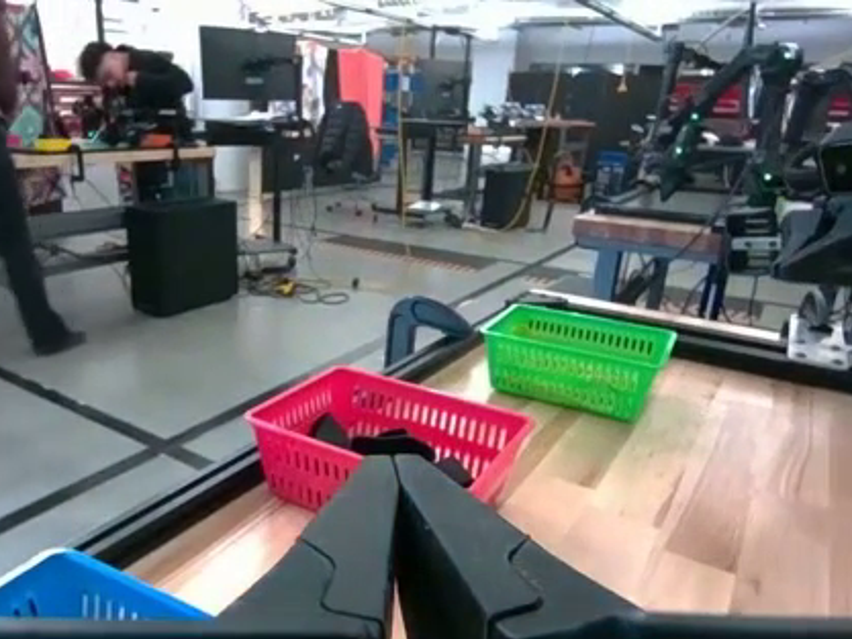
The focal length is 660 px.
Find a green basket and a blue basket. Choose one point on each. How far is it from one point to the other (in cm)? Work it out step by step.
Green basket: pixel (581, 360), depth ≈ 54.6 cm
Blue basket: pixel (62, 584), depth ≈ 27.4 cm
Gap in the image plane ≈ 33.1 cm
Depth gap = 54.6 - 27.4 = 27.2 cm
Total distance = √(gap in the image plane² + depth gap²) = √(33.1² + 27.2²) = 42.8 cm
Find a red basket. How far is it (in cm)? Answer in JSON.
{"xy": [477, 431], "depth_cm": 43.9}
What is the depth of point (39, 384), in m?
2.75
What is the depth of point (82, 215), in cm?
349.4
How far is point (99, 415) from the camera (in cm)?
249.8
